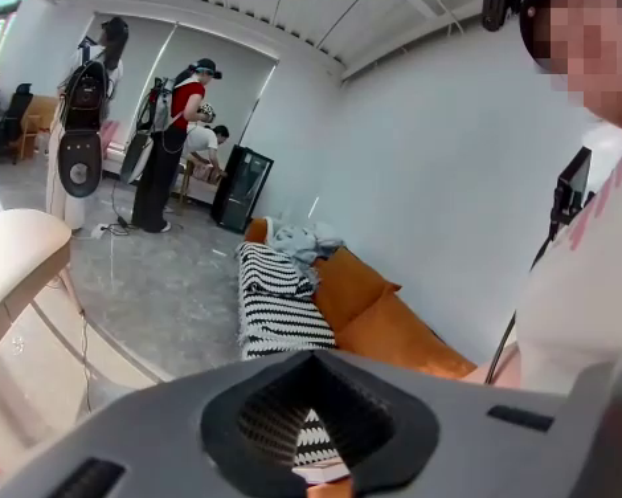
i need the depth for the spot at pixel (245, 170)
The spot at pixel (245, 170) sits about 2180 mm away.
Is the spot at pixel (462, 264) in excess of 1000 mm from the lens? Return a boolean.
False
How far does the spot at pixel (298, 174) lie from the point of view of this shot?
Approximately 2767 mm.
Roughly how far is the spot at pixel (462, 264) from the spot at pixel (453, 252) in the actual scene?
That's roughly 70 mm.
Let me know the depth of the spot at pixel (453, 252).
It's about 762 mm away.
